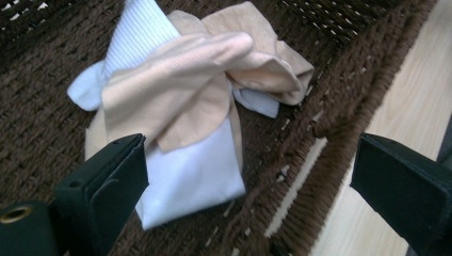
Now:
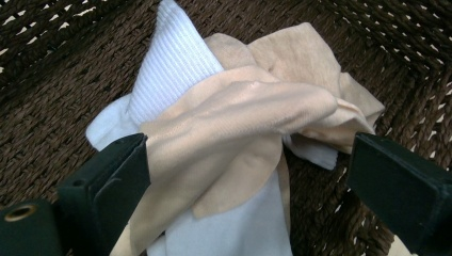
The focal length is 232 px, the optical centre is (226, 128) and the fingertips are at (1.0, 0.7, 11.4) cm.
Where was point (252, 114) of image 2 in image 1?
[194, 52]
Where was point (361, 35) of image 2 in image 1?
[298, 15]
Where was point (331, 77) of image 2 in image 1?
[268, 42]
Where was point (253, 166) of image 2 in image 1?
[207, 113]
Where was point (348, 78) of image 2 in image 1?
[283, 44]
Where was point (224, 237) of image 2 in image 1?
[187, 166]
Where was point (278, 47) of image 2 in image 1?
[227, 21]
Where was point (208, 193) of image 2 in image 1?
[171, 129]
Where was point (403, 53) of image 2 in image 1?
[329, 28]
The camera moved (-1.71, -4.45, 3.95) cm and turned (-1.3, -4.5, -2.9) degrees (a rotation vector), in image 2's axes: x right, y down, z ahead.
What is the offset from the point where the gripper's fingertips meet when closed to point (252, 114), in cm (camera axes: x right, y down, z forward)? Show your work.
Match in image 1: (194, 52)
Lens distortion: small
With the camera's turn undone = (194, 52) rotated by (1.3, 4.5, 2.9) degrees = (216, 46)
Parallax in y = 46 - 114 = -68 px
Pixels from centre = 46 - 128 = -82 px
Depth = (focal length · move down - pixels from centre · move ahead) / parallax = (232 · (-4.45) - (-82) · 3.95) / (-68) = (-1032.4 - (-323.9)) / (-68) = -708.5 / (-68) = 10.4 cm
Right of the camera = (x - centre x) · depth / focal length = (252 - 226) · 10.4 / 232 = 1.2 cm
Down from the camera = (y - centre y) · depth / focal length = (114 - 128) · 10.4 / 232 = -0.6 cm
From the fingertips = (right, down, depth) - fingertips = (1.2, -0.6, 10.4) - (1.0, 0.7, 11.4) = (0.2, -1.3, -1.0) cm
Between the fingers? maybe
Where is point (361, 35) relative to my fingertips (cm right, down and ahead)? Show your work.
Match in image 1: (298, 15)
Lens distortion: small
With the camera's turn undone = (298, 15) rotated by (1.3, 4.5, 2.9) degrees = (326, 9)
Parallax in x = 326 - 361 = -35 px
Pixels from centre = 326 - 226 = 100 px
Depth = (focal length · move right - pixels from centre · move ahead) / parallax = (232 · (-1.71) - 100 · 3.95) / (-35) = (-396.72 - 395) / (-35) = -791.72 / (-35) = 22.6 cm
Right of the camera ≈ 13.4 cm
Down from the camera ≈ -9.1 cm
From the fingertips = (right, down, depth) - fingertips = (13.4, -9.1, 22.6) - (1.0, 0.7, 11.4) = (12.4, -9.8, 11.2) cm
Between the fingers? no
